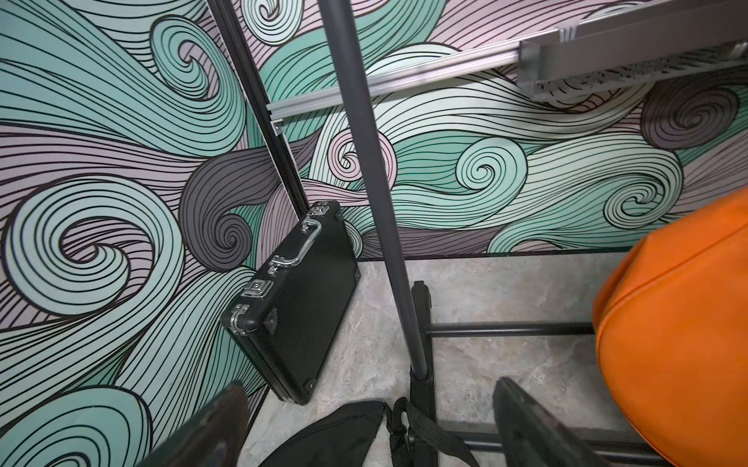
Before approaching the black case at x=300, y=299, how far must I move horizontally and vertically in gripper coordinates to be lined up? left by 4.3 inches, down by 7.0 inches
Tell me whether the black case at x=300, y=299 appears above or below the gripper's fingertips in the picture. above
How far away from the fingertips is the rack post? 6.7 inches
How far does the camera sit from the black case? 16.2 inches
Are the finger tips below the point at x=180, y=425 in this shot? no
